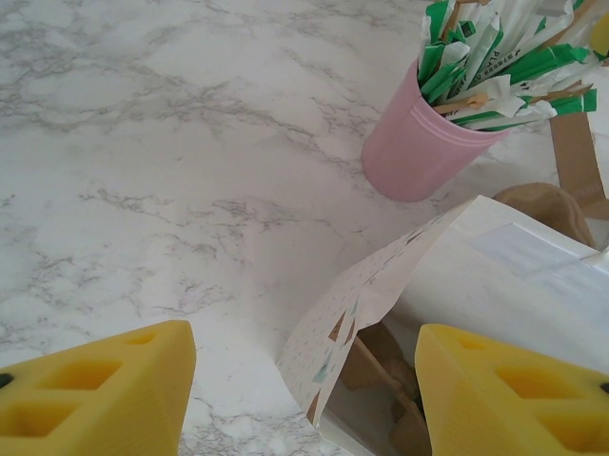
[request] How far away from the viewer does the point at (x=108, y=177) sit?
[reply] 40.3cm
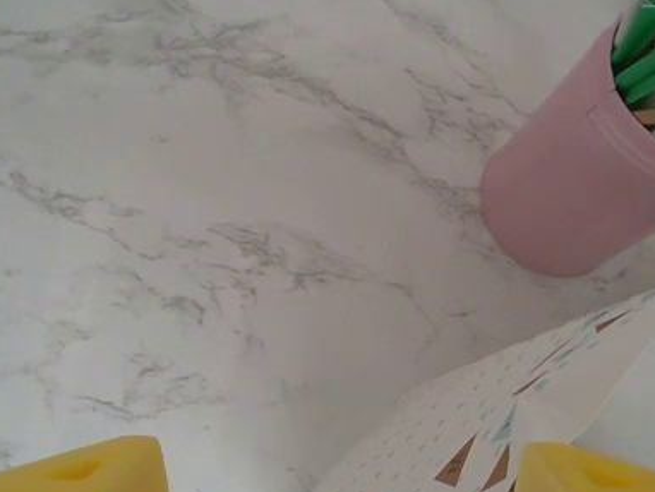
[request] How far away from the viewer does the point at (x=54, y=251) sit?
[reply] 39.3cm
